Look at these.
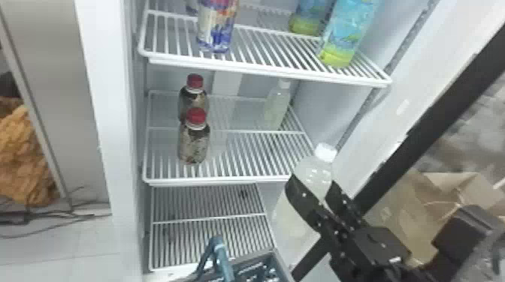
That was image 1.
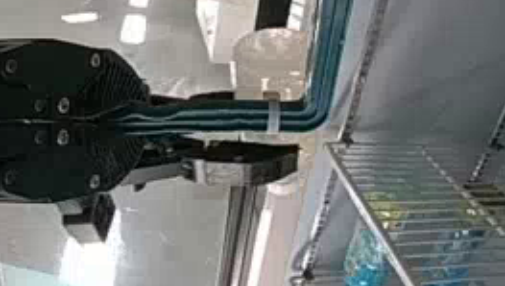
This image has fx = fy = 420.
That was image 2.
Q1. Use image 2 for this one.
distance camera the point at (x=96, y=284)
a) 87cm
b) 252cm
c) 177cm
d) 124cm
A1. a

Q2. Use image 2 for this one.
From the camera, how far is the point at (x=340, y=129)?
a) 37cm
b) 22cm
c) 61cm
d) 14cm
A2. c

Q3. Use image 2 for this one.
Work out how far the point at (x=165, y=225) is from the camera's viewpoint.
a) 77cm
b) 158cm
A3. a

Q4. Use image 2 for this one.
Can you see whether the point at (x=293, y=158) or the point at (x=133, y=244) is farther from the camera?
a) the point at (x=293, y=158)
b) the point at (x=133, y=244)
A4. b

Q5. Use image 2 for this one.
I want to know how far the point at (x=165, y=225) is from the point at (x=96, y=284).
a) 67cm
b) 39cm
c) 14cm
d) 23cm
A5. d

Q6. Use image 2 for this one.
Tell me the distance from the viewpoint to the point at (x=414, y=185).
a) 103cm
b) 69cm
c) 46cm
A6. b

